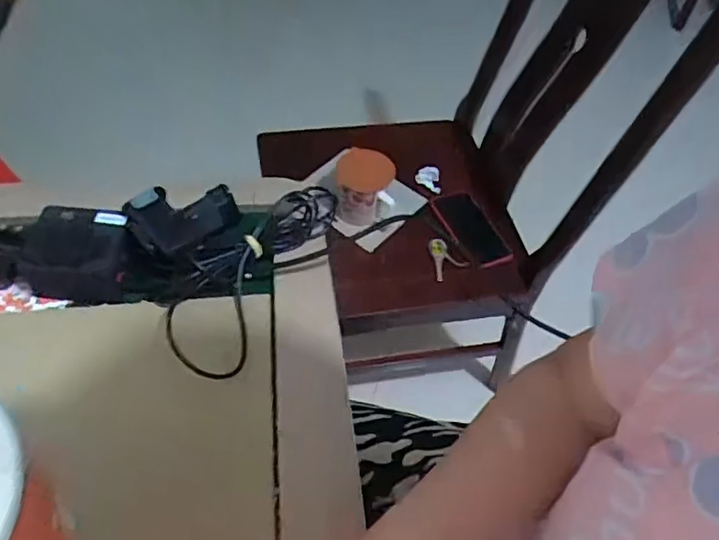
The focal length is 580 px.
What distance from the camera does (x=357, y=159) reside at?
3.282ft

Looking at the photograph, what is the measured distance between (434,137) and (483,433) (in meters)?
0.88

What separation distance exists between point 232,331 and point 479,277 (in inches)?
21.51

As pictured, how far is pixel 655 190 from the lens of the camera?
0.80m

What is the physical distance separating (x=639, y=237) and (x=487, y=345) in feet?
2.76

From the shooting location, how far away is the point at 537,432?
13.95 inches

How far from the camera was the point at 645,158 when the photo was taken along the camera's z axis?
29.57 inches

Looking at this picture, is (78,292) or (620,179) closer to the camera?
(78,292)

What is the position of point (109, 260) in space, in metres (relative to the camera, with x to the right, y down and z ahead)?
(-0.211, -0.008, 0.487)

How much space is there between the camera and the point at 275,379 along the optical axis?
0.46 metres

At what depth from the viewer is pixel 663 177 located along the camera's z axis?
2.573ft

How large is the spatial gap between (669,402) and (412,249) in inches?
27.12

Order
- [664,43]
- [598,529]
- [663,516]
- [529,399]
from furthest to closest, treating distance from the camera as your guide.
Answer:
[664,43], [529,399], [598,529], [663,516]

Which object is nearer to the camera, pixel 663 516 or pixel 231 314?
pixel 663 516

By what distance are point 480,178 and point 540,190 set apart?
15.1 cm

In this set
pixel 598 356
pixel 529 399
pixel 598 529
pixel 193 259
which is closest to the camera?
pixel 598 529

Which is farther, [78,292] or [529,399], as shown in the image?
[78,292]

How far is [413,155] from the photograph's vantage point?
117.3cm

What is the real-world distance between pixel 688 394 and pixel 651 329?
39 millimetres

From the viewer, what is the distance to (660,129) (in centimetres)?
71.6

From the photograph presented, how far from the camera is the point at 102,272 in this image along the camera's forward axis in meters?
0.49

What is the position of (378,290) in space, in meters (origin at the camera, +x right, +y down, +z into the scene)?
(0.030, 0.032, 0.885)

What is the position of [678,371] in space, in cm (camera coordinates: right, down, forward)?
(14.3, 4.5, 25.8)
